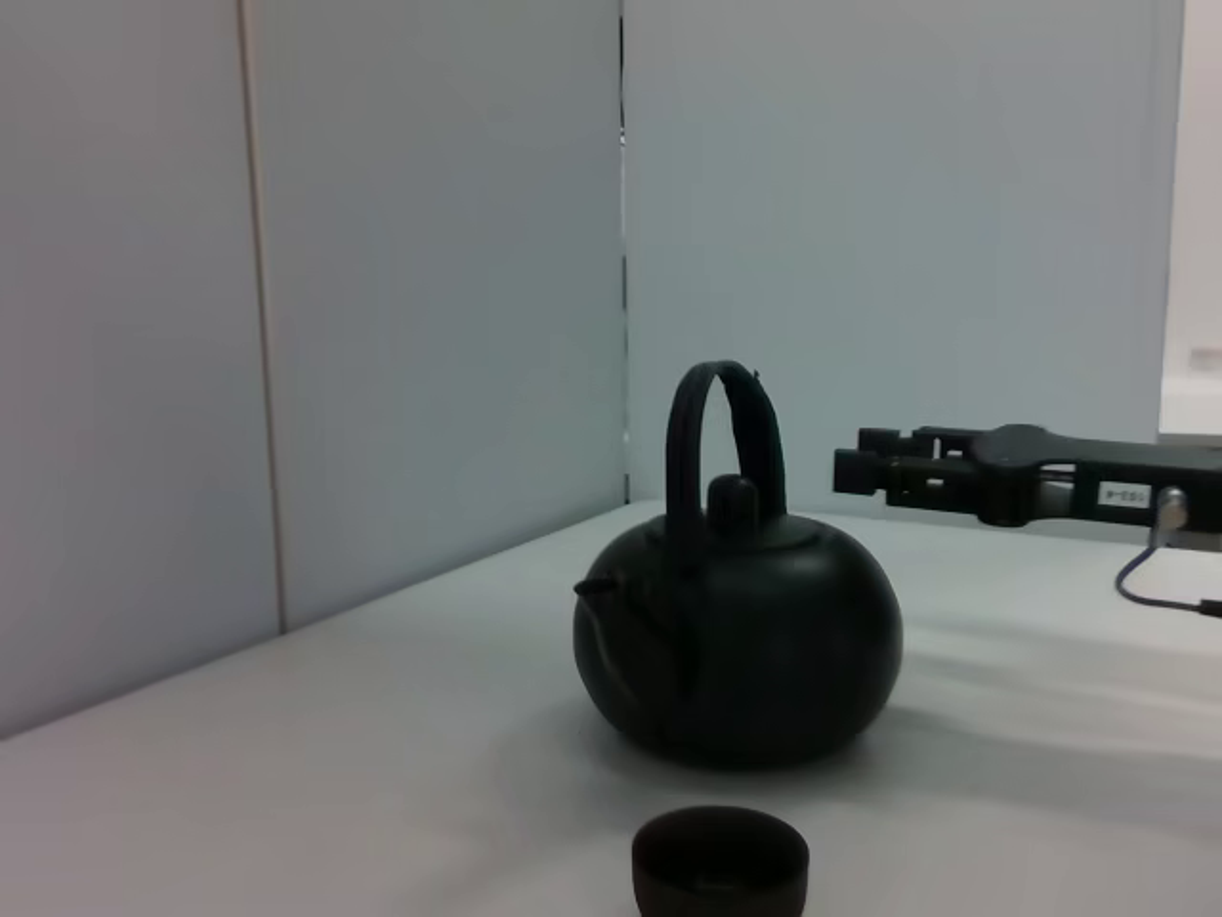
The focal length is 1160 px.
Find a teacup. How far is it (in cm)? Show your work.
Pixel: (720, 860)
Endpoints: (632, 861), (808, 861)
Apparent size = 808 - 632 = 176 px
Physical size: about 5.0 cm
Distance from the camera = focal length * physical size / apparent size = 1160 * 5.0 / 176 = 33.0 cm
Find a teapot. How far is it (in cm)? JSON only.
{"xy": [739, 631], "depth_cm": 42.6}
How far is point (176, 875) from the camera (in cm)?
38.8
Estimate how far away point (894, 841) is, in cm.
39.9
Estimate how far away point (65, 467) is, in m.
0.521
